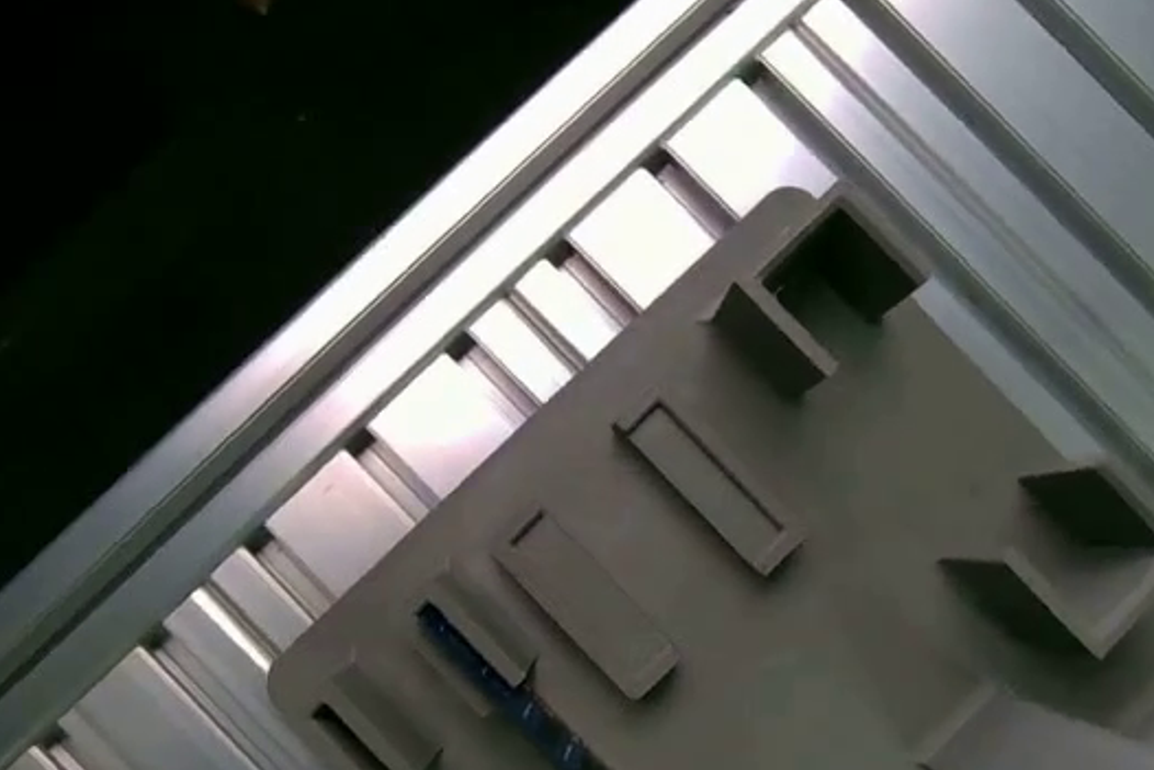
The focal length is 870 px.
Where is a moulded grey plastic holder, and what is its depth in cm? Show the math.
Position in the image: (1089, 560)
Opposite edges: (1003, 625), (1132, 496)
Size in the image = √((1132 − 1003)² + (625 − 496)²) = 182 px
Real size ≈ 4.7 cm
Depth = focal length × real size / size in the image = 870 × 4.7 / 182 = 22.5 cm
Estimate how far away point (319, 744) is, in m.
0.214
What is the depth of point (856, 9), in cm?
25.7
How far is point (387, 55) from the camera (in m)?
0.985
